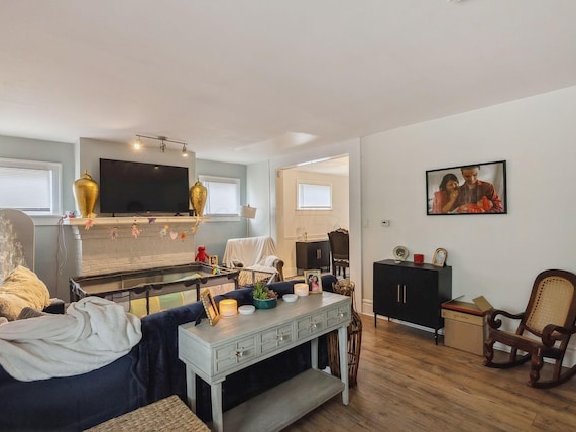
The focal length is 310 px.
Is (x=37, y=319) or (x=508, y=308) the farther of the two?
(x=508, y=308)

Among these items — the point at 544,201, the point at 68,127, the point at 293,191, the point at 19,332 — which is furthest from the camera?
the point at 293,191

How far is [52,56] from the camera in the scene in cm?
193

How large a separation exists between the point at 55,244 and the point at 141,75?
3.02m

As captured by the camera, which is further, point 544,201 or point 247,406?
point 544,201

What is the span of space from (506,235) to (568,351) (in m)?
1.06

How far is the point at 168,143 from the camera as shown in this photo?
14.2ft

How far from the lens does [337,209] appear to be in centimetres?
792

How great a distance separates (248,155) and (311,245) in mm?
2334

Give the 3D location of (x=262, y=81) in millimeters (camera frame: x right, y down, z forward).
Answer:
(-198, -1036, 2391)

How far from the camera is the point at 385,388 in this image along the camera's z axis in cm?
240

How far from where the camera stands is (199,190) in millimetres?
4743

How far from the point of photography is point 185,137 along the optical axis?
13.2ft

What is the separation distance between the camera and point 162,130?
12.1 ft

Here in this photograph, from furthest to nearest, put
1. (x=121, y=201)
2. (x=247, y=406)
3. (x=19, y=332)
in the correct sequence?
(x=121, y=201)
(x=247, y=406)
(x=19, y=332)

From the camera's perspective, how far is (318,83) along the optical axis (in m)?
2.45

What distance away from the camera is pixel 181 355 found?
1672 millimetres

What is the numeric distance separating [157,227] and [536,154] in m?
4.49

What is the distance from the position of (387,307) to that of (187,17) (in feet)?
10.8

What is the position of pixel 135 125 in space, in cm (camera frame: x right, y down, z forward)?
(-171, -101, 343)

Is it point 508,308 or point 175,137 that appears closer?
point 508,308

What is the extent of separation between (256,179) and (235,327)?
4594 millimetres

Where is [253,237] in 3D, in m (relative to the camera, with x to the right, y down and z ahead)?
(-0.66, 0.41, 5.91)
